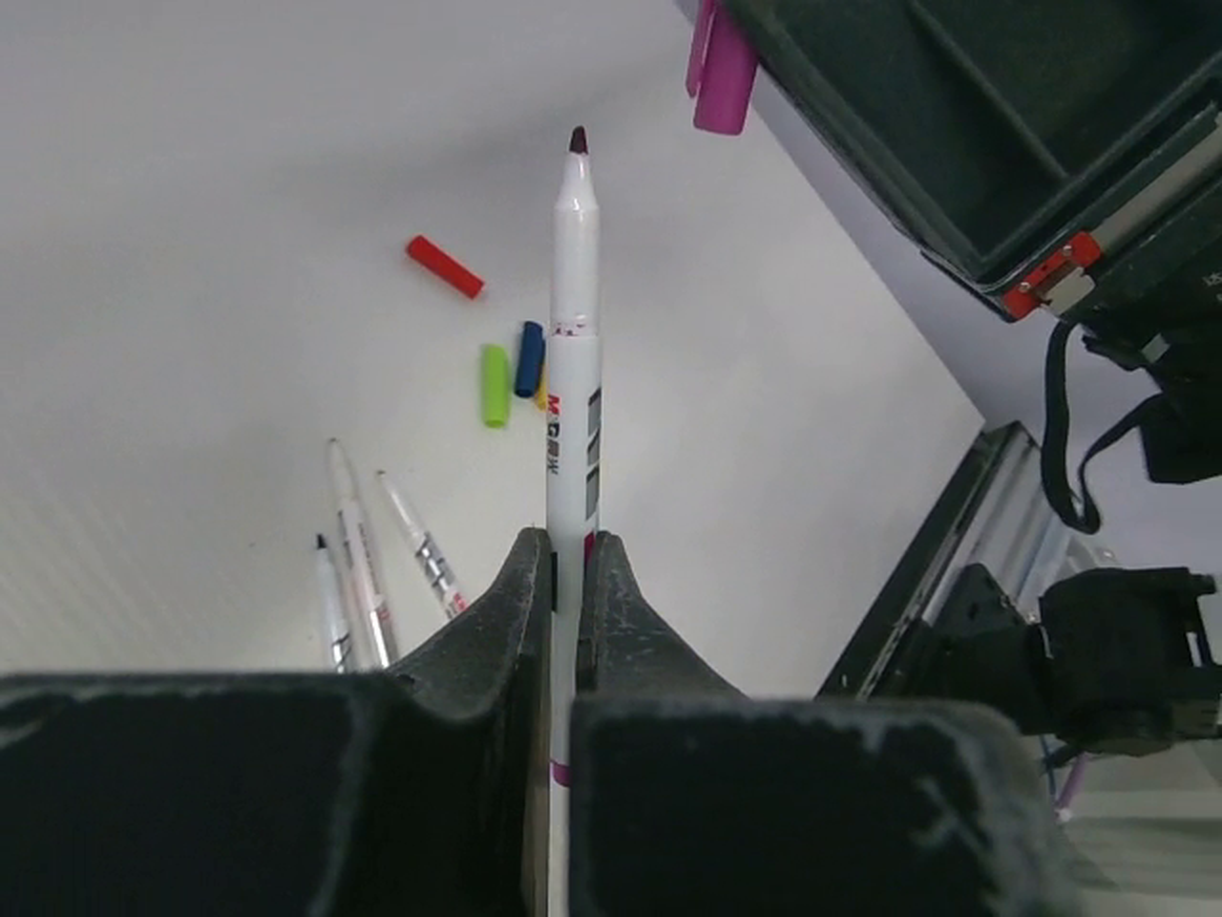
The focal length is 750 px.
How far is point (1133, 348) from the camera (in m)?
0.19
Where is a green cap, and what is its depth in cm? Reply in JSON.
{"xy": [493, 362], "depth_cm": 37.4}
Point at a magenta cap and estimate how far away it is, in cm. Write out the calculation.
Location: (722, 62)
Edge pixels: (690, 62), (754, 73)
Size in the image = sqrt((754 - 690)^2 + (73 - 62)^2) = 65 px
True size ≈ 1.3 cm
Depth = focal length * true size / size in the image = 750 * 1.3 / 65 = 15.0 cm
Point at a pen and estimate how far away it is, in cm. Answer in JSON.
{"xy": [575, 352], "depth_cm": 12.2}
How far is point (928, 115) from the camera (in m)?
0.15
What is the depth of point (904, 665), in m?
0.46
